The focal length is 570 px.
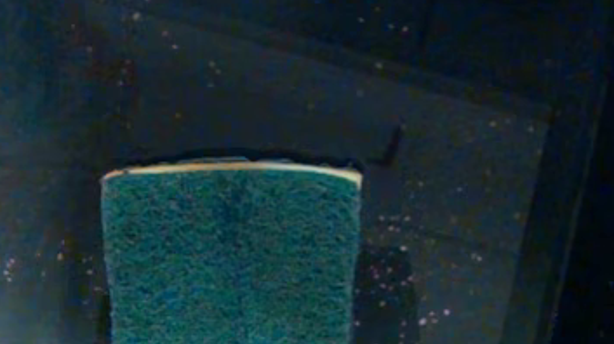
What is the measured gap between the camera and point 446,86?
14.7cm

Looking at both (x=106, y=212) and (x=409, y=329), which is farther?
(x=409, y=329)

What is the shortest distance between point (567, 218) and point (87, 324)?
12.5 cm

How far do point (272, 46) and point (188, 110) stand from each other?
0.03m

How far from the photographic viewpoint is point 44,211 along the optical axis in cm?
13.6

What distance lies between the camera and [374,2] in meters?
0.14

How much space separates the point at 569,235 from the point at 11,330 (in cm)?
14.4

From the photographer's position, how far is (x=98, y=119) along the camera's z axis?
13.8 cm

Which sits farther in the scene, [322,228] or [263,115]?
[263,115]

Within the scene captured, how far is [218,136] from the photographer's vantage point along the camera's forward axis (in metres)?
0.14

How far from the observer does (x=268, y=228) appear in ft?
0.38

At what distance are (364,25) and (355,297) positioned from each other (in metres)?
0.07

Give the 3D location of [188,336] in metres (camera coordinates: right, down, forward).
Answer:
(-0.025, 0.034, 0.115)

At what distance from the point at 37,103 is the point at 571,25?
13.7 centimetres

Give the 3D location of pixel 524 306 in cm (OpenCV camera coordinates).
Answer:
(5.5, 3.5, 14.9)

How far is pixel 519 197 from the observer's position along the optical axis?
149mm

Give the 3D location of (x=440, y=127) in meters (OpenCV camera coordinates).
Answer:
(0.034, -0.011, 0.147)

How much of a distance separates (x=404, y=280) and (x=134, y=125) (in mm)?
78

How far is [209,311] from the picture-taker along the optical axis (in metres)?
0.12

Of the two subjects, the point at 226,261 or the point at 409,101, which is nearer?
the point at 226,261

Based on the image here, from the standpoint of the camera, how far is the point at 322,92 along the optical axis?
0.471ft
